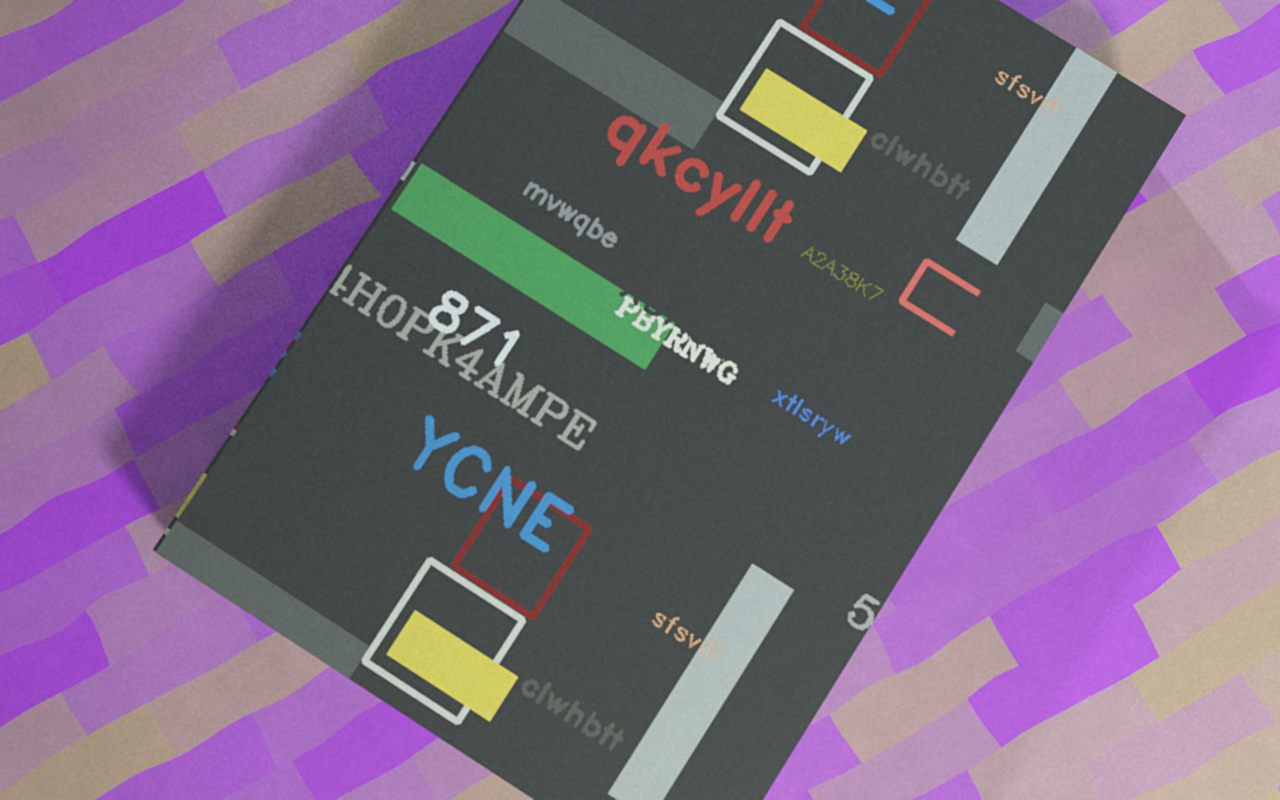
The spot at pixel (534, 403) has a depth from the camera of 32.6 cm.
The spot at pixel (641, 476) has a depth from the camera of 32.5 cm.
The spot at pixel (1124, 143) has a depth from the camera of 33.2 cm.
